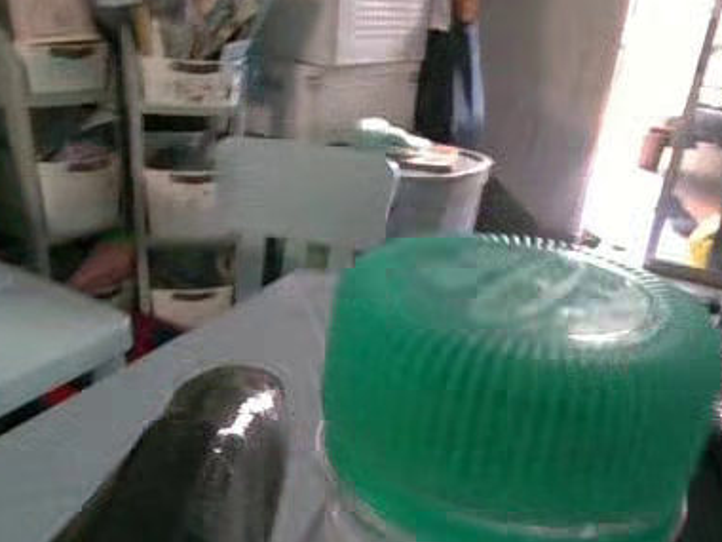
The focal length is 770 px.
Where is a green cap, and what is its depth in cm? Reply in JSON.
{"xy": [523, 387], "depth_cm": 6.0}
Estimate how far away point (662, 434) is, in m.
0.063
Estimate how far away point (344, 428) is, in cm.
7.1
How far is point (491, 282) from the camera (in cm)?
7.4
